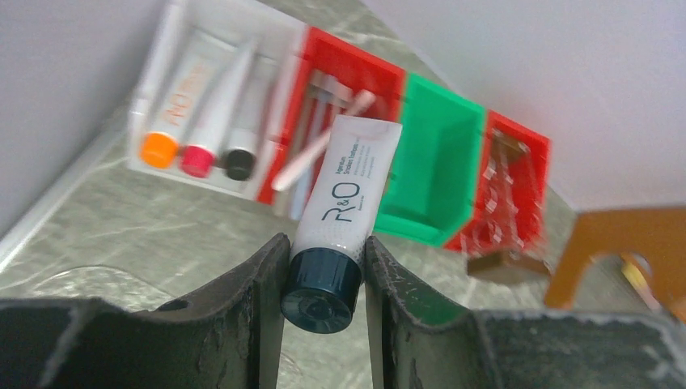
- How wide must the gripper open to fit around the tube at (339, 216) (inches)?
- 1.1 inches
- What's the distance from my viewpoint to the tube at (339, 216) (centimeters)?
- 14.5 centimeters
